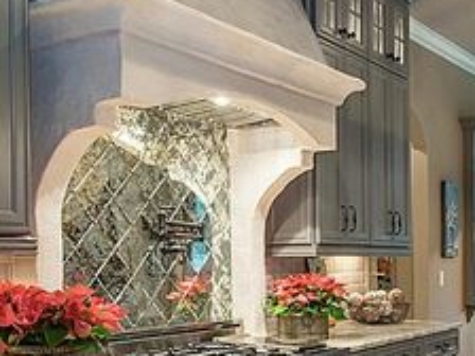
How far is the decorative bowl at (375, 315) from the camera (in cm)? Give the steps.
Opposite edges: (349, 314), (407, 311)
Physical size ≈ 35.0 cm
Apparent size = √((407 − 349)² + (314 − 311)²) = 58 px
Focal length ≈ 850 px
Distance from the camera = focal length × physical size ÷ apparent size = 850 × 35.0 ÷ 58 = 512.9 cm
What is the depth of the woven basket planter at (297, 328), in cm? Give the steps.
Opposite edges: (265, 328), (329, 330)
Physical size ≈ 30.4 cm
Apparent size = √((329 − 265)² + (330 − 328)²) = 64 px
Distance from the camera = focal length × physical size ÷ apparent size = 850 × 30.4 ÷ 64 = 403.8 cm
